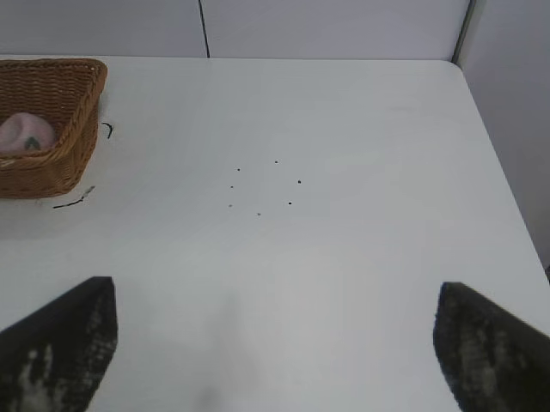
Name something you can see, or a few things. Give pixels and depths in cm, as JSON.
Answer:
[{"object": "basket", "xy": [51, 172], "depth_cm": 44.8}]

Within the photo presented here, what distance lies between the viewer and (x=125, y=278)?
1.346ft

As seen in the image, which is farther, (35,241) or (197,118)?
(197,118)

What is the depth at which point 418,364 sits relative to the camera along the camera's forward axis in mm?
355

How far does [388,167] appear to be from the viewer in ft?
1.71

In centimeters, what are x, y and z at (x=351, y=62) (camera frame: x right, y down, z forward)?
(11.5, -21.2, 69.8)

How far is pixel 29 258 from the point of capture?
42.5 centimetres

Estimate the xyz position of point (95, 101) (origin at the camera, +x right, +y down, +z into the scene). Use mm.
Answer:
(-206, -108, 504)

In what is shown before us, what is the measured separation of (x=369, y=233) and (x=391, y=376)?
14.6 cm

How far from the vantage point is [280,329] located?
375mm

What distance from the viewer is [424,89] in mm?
642

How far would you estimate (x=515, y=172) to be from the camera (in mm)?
774

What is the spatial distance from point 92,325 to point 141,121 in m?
0.51

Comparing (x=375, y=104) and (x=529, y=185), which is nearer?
(x=375, y=104)

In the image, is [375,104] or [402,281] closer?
[402,281]

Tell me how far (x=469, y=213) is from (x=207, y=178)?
289 mm

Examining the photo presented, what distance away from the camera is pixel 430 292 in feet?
1.32

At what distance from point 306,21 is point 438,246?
1.296 feet
